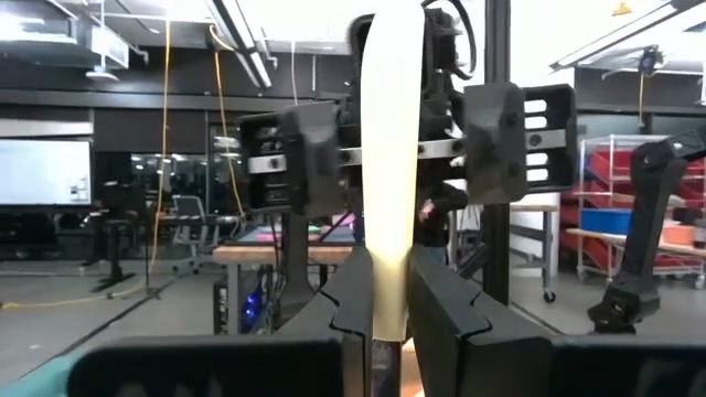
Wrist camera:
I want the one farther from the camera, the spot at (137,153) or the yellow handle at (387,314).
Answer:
spot at (137,153)
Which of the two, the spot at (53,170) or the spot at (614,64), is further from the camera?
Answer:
spot at (614,64)
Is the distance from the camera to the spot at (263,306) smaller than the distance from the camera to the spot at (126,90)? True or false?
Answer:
true
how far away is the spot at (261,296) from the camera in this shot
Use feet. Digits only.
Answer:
8.8
